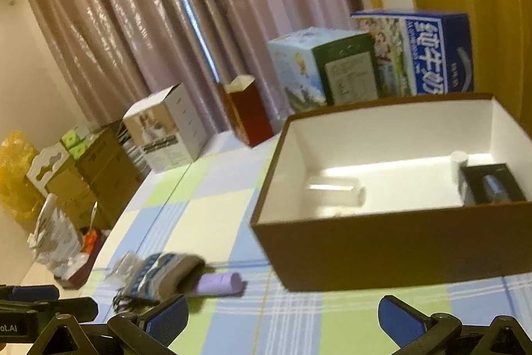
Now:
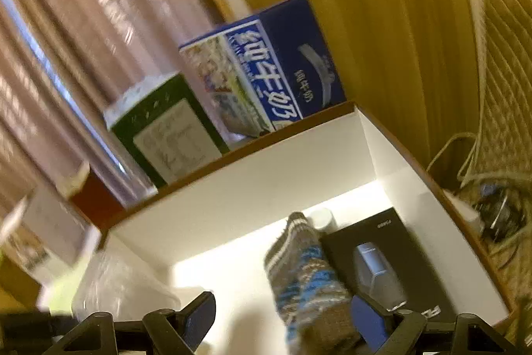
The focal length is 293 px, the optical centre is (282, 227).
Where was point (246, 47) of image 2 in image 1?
[421, 34]
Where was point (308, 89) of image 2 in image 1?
[456, 78]
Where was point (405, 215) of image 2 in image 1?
[513, 169]
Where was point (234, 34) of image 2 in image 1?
[414, 22]
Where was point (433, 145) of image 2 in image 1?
hidden
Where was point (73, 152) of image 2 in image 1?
[183, 73]
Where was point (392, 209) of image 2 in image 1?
[504, 164]
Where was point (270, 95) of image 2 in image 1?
[426, 73]
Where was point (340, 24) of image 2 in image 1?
[475, 41]
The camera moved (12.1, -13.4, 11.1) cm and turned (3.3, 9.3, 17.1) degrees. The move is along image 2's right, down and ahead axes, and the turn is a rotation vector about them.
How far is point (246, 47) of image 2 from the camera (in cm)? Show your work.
Same point in image 1: (421, 34)
Lens distortion: too large to triangulate
Depth by eye ≈ 33.3 cm
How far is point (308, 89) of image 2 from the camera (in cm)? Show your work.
Same point in image 1: (456, 78)
Lens distortion: too large to triangulate
Depth by eye ≈ 35.8 cm
